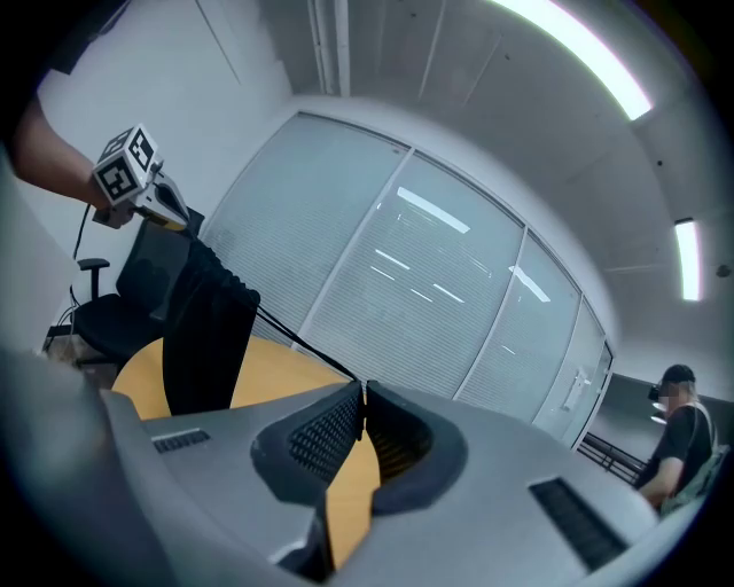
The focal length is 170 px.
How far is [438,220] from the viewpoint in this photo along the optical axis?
3.434 feet

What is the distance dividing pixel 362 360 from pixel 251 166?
164.0 cm

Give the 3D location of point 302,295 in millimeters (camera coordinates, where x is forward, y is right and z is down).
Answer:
(1005, -386, -10)

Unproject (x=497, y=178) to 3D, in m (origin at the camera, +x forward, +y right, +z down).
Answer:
(1.078, 1.099, -0.999)

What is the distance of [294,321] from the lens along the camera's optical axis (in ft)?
3.276

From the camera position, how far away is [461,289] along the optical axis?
3.396 feet

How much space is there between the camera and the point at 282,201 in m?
1.012

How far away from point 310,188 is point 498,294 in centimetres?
148.3

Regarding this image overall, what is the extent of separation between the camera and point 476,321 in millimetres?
1032

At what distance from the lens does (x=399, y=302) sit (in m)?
1.019

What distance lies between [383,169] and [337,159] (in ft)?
1.096

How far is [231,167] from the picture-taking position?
35.70 inches

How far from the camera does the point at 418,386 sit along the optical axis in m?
1.005

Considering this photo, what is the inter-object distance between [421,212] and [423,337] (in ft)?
2.643
